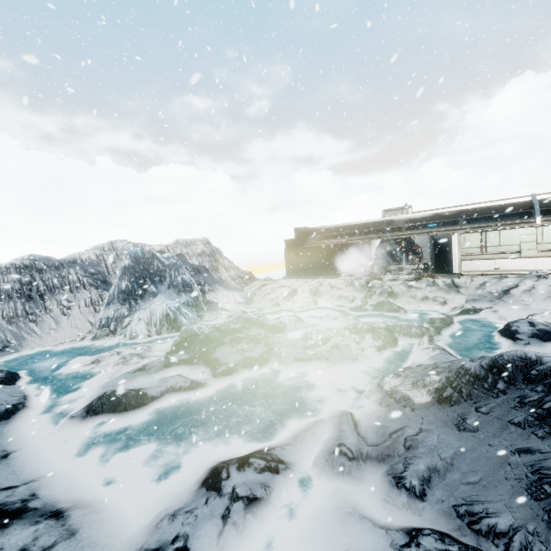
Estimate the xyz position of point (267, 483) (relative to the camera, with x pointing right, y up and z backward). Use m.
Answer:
(-0.14, -3.57, -4.73)

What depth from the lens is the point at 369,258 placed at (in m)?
21.5

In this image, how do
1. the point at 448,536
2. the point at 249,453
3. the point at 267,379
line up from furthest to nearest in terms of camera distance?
the point at 267,379, the point at 249,453, the point at 448,536

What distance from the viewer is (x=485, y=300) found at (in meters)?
13.9

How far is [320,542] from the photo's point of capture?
388 cm

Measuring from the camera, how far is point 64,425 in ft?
23.8

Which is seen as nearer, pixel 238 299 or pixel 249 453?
pixel 249 453

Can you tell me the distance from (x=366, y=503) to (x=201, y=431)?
4079 millimetres

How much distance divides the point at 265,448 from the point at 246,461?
0.71 meters

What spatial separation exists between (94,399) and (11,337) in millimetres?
10798

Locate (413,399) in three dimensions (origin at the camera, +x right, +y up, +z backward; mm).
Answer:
(3199, -2861, -6379)

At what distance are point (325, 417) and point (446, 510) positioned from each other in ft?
9.64

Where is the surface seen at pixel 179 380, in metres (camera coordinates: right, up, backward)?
(-3.08, -3.39, -8.85)

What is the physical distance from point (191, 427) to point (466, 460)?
592 centimetres

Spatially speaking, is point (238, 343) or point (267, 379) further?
point (238, 343)

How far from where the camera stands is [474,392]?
5621mm

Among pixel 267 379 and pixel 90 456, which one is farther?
pixel 267 379

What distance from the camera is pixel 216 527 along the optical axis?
4.09 m

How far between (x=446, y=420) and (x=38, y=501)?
7620 mm

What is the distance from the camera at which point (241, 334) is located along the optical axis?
38.2ft

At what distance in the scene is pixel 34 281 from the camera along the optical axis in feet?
57.6

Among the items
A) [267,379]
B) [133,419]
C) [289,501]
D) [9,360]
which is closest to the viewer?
[289,501]

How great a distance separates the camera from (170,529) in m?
4.08
